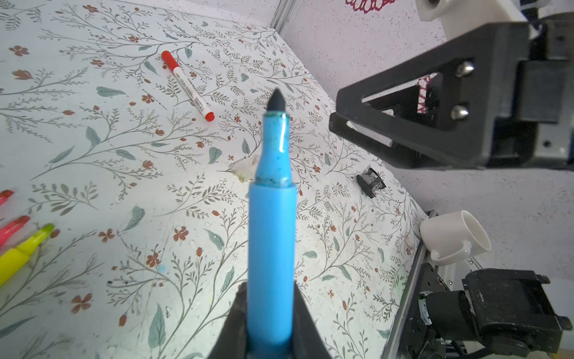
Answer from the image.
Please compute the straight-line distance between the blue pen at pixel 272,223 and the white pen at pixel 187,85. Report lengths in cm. 34.7 cm
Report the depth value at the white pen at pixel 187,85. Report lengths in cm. 33.5 cm
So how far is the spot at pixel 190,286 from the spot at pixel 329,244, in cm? 21.7 cm
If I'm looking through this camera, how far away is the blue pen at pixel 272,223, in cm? 5.8 cm
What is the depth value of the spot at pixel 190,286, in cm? 21.4 cm
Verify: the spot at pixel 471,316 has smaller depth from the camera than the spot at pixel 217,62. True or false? true
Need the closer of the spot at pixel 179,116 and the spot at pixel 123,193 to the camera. the spot at pixel 123,193
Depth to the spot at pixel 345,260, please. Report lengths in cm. 33.2 cm
